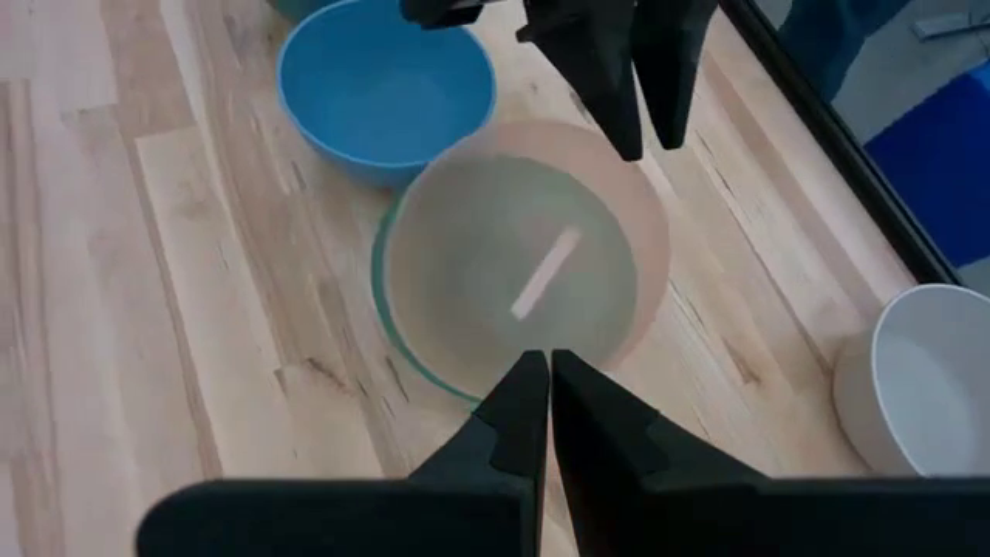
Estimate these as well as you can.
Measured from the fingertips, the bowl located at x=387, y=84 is 14.4 in away.
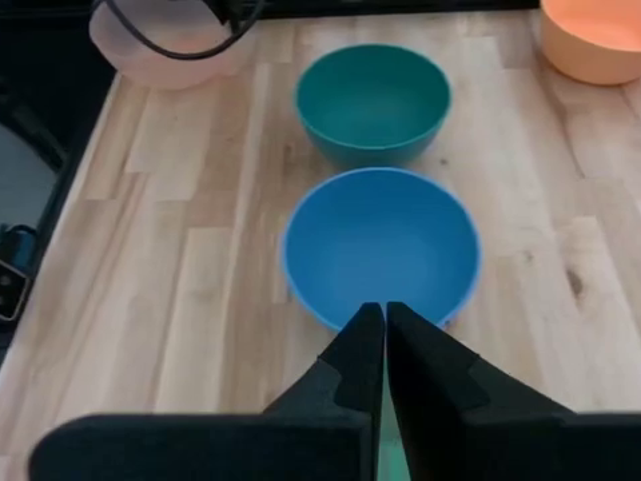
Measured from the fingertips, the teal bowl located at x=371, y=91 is 16.2 in away.
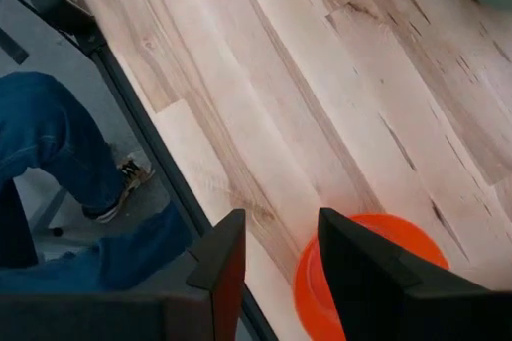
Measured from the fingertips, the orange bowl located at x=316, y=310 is 8.1 in away.
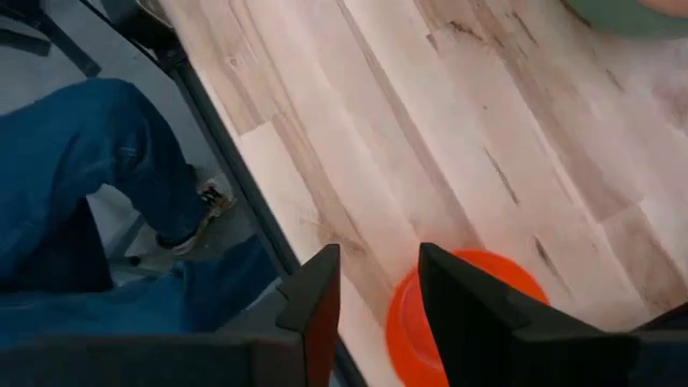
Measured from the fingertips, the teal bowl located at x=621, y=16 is 10.6 in away.
